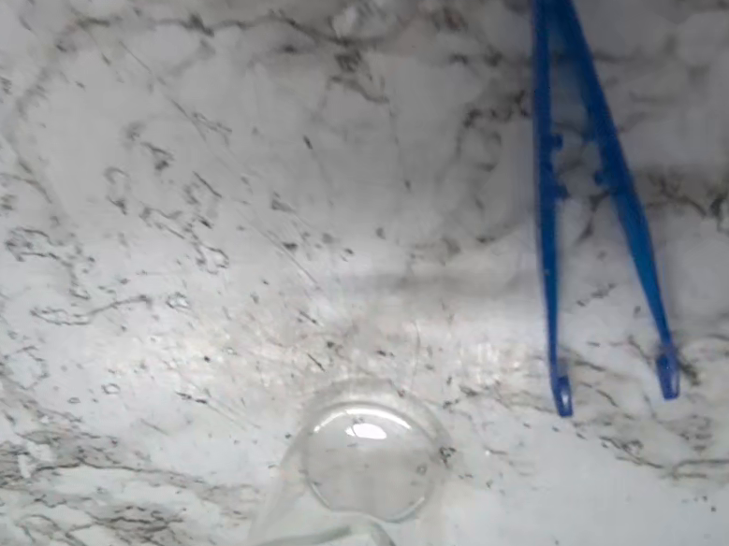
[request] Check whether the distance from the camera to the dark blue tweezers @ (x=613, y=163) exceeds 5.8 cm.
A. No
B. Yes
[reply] B
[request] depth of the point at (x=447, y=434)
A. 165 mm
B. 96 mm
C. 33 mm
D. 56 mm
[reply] A
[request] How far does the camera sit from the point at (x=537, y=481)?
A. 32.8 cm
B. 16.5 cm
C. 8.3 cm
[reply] B
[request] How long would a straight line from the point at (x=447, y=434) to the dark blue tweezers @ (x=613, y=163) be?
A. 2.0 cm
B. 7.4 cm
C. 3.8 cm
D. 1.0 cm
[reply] B
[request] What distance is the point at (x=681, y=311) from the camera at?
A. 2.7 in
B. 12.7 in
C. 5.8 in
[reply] C
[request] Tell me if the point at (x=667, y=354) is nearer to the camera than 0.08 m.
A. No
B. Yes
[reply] A
